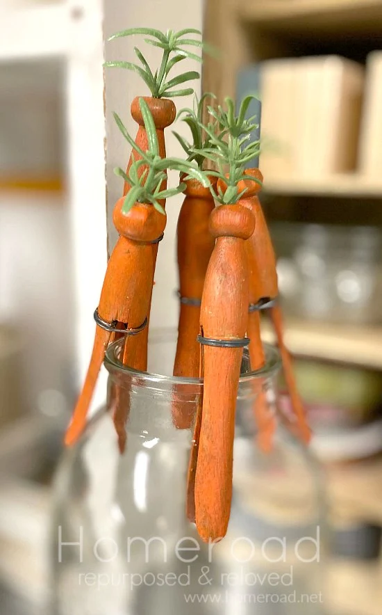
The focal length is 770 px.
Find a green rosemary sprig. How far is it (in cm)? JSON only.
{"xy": [151, 168], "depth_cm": 23.0}
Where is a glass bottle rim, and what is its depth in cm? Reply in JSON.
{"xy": [178, 380], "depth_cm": 25.9}
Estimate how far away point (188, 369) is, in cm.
27.6
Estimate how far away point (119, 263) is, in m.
0.24
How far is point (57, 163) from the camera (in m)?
0.36
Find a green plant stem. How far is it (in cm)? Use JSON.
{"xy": [162, 69], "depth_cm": 24.3}
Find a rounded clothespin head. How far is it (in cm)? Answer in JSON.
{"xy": [139, 221], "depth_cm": 23.2}
